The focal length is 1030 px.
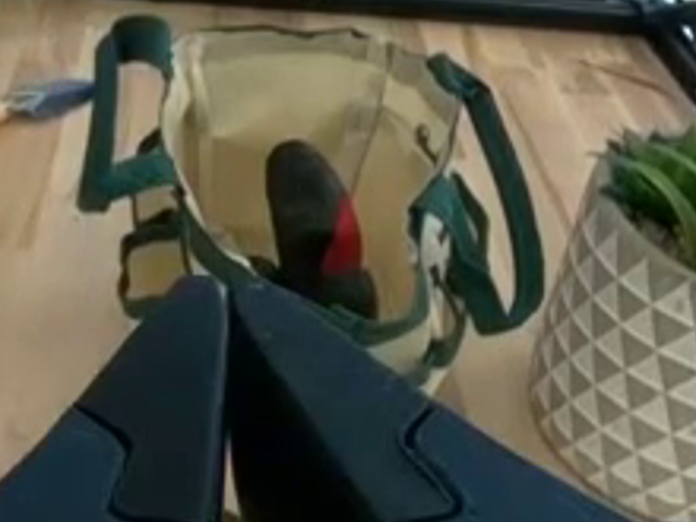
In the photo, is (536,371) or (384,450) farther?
(536,371)

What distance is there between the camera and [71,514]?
0.059m

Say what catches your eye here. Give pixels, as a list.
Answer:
- open bag [298, 194]

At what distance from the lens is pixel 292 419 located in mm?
81

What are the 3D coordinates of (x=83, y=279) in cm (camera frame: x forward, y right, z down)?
(53.4, -14.0, 1.1)

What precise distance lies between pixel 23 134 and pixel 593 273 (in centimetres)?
36.1

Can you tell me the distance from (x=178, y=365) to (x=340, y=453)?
17 mm

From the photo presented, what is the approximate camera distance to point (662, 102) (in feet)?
2.586

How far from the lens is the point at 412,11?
83.5cm

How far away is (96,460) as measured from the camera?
6.6 cm

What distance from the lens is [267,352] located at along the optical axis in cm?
8.8

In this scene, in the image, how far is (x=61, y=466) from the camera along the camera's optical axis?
65mm

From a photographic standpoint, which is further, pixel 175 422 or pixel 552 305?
pixel 552 305

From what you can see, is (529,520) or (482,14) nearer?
(529,520)

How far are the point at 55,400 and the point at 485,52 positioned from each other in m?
0.477

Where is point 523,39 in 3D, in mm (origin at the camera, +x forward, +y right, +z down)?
(838, 134, -175)

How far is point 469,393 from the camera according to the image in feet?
1.710
